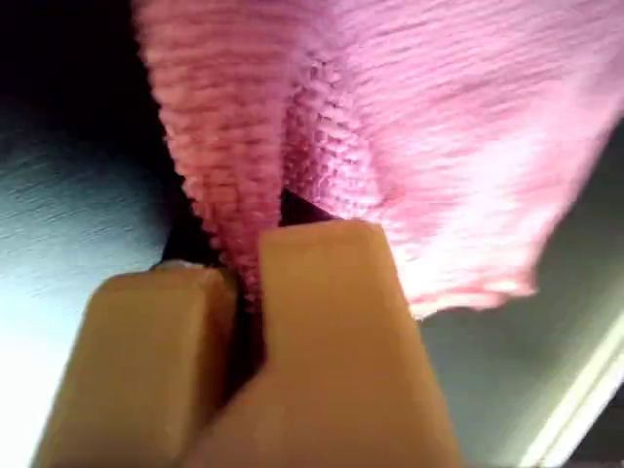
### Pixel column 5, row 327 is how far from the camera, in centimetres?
15.4 cm.

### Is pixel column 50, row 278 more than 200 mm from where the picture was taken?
No.

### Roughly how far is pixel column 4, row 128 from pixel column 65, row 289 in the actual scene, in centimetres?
5.3 cm.

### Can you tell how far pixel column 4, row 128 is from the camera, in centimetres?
12.7 cm.

